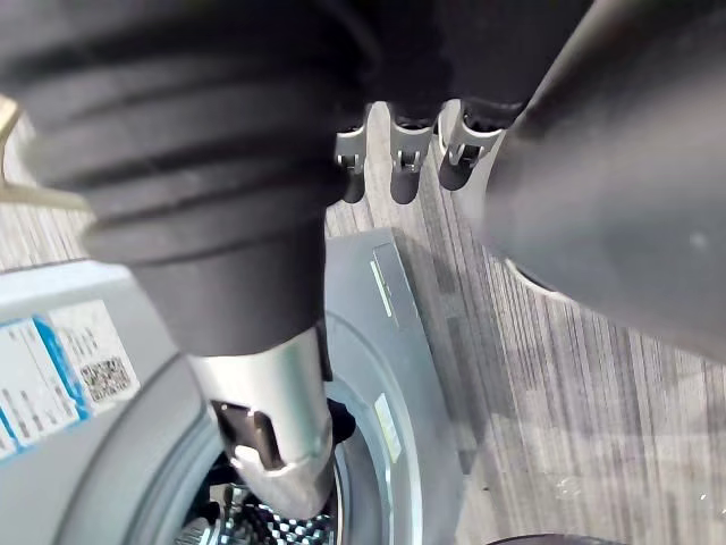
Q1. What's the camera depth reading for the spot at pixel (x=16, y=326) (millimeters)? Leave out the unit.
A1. 167

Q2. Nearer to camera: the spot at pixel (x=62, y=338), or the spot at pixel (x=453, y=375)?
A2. spot at pixel (x=62, y=338)

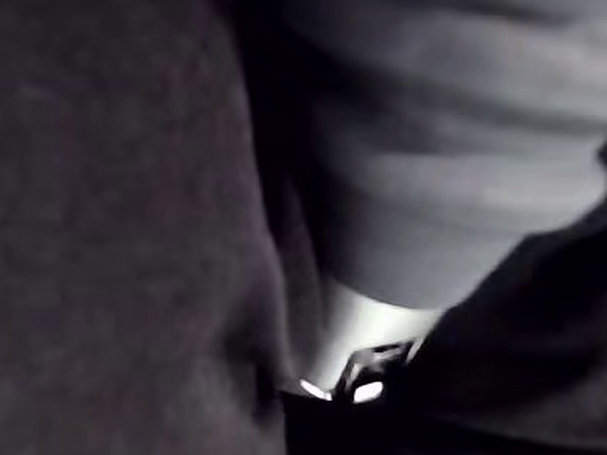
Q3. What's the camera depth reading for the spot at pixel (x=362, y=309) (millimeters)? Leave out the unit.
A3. 69

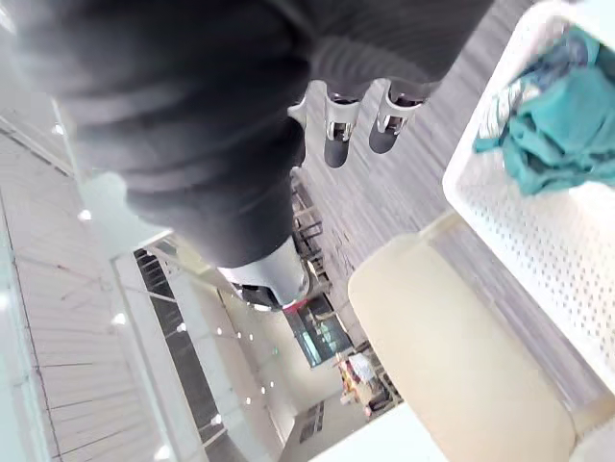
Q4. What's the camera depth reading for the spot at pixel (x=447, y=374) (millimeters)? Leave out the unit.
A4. 469

